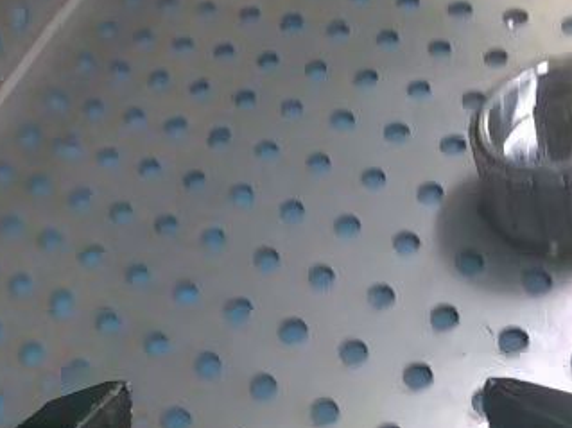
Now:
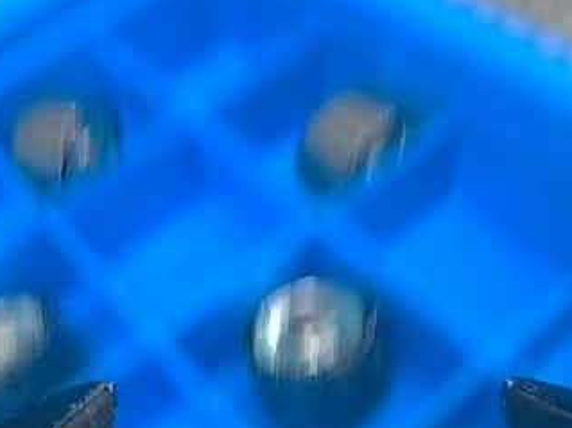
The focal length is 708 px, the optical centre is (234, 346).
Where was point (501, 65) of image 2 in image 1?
out of view
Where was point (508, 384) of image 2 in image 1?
on the gripper
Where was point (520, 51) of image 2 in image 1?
out of view
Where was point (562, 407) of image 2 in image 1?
on the gripper
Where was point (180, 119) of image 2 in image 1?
out of view
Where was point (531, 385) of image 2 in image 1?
on the gripper
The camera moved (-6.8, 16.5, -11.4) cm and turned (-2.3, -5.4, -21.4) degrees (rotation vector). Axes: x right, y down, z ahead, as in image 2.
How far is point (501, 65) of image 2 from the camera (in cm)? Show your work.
Same point in image 1: out of view, so can't triangulate
Depth ≈ 16.2 cm
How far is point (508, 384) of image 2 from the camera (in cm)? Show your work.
Same point in image 1: it moves with the camera, so can't triangulate
Depth ≈ 10.3 cm
